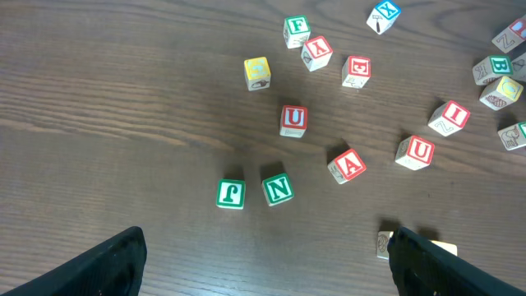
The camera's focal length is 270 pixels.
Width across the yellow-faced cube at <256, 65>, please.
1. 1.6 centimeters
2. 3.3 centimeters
2
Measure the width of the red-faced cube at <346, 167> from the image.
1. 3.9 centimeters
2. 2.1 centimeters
1
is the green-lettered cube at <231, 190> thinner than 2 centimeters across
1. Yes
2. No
2
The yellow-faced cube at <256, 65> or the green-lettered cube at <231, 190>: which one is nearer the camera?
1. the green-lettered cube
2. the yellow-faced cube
1
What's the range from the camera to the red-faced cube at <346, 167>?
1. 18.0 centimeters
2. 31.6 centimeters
2
